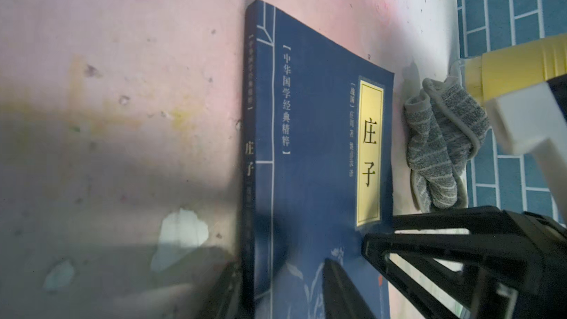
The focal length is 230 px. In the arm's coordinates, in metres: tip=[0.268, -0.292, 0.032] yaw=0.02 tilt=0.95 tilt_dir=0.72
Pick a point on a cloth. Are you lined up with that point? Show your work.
Cloth: at (438, 141)
Going straight down, the gripper lands at: (277, 261)
Gap right in the picture ≈ 0.222 m
Gap up in the picture ≈ 0.054 m
Picture right, in the arm's axes = (cos(yaw), sin(yaw)) = (cos(0.02), sin(0.02)) = (1.000, 0.020)
Picture up, in the arm's axes = (-sin(yaw), cos(yaw)) = (-0.020, 1.000)
Move = gap right * picture right + gap up * picture up = 0.222 * (1.000, 0.020) + 0.054 * (-0.020, 1.000) = (0.221, 0.058) m
New position = tip + move = (0.268, -0.292) + (0.221, 0.058) = (0.489, -0.234) m
Length of the move = sqrt(0.221^2 + 0.058^2) = 0.228 m
Lined up (within 0.02 m)? 0.228 >= 0.02, so no
